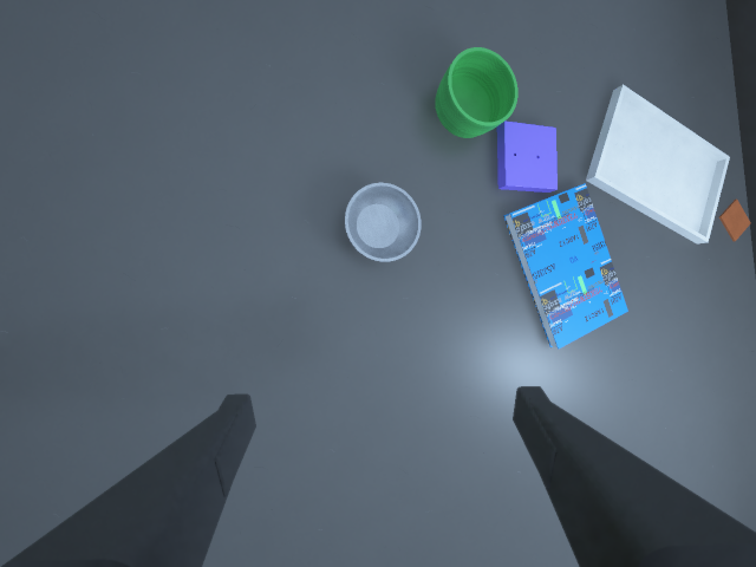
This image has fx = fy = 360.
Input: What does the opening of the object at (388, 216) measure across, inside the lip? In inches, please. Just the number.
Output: 3.4
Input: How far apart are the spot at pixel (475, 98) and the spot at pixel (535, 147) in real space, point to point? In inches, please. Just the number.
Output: 4.2
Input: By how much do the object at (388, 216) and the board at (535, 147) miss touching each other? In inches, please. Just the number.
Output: 5.6
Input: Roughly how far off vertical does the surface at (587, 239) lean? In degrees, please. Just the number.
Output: 90
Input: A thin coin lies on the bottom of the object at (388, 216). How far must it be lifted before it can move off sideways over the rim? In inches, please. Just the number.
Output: 1.0
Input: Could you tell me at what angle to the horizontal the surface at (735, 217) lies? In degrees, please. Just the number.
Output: 0
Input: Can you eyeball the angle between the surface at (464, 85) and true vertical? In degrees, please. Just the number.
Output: 90
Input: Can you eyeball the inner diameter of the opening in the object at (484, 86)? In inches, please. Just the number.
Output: 3.5
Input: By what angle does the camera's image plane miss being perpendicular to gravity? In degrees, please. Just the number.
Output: 15
